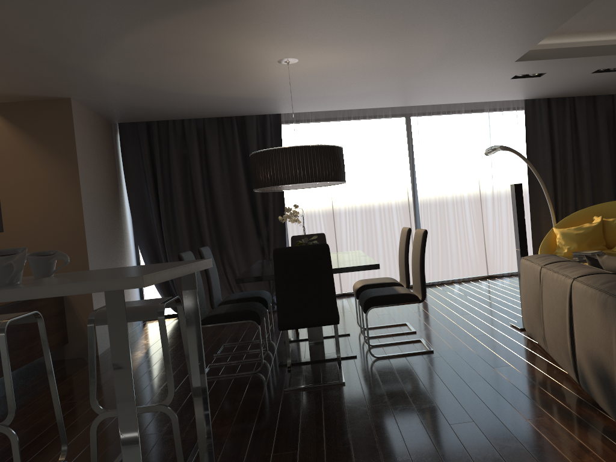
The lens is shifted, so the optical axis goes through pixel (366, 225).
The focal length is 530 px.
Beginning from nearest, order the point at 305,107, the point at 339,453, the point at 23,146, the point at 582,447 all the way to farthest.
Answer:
1. the point at 582,447
2. the point at 339,453
3. the point at 23,146
4. the point at 305,107

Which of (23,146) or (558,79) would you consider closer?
(23,146)

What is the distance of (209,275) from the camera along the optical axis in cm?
468

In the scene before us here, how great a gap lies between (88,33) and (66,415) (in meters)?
2.53

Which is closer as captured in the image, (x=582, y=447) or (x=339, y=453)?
(x=582, y=447)

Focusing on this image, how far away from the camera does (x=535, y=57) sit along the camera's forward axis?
17.4 feet

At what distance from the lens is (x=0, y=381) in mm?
4056

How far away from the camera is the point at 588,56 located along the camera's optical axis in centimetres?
536

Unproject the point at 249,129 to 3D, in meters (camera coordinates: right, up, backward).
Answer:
(-1.51, 1.26, -6.90)

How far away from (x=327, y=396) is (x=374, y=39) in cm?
271

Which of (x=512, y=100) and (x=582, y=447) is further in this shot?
(x=512, y=100)

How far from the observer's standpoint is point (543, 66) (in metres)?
5.58

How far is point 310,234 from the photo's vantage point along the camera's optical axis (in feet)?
18.8

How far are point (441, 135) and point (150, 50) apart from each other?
4.61m

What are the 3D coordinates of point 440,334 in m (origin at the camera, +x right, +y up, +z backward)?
(0.66, -0.97, -4.72)

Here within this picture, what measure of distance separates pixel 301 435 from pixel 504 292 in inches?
168

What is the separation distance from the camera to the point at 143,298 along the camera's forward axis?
22.7ft

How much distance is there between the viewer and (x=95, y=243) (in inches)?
212

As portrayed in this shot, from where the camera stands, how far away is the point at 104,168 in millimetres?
5941

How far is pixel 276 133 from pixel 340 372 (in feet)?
13.4

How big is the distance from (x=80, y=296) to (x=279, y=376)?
249 centimetres

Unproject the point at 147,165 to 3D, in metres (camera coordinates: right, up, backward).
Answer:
(-2.76, 0.76, -6.68)

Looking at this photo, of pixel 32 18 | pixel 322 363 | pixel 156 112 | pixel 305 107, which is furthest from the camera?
pixel 305 107
